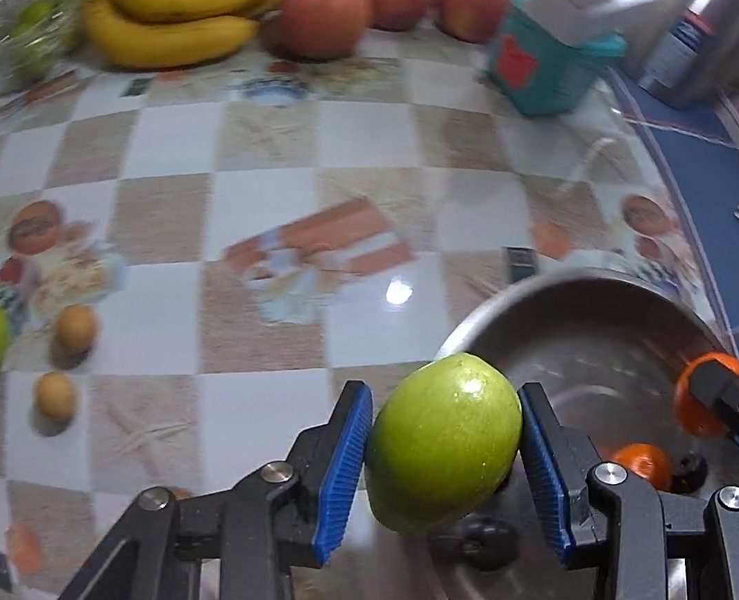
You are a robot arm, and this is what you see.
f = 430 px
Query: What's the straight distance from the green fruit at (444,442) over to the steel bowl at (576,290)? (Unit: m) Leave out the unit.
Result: 0.159
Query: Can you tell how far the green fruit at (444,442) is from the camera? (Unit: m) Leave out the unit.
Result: 0.092
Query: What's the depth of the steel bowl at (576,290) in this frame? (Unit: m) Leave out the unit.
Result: 0.213
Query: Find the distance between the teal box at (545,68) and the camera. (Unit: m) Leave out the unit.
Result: 0.256
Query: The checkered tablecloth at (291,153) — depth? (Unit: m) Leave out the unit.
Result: 0.256
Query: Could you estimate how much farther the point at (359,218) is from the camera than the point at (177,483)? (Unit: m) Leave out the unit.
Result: 0.064
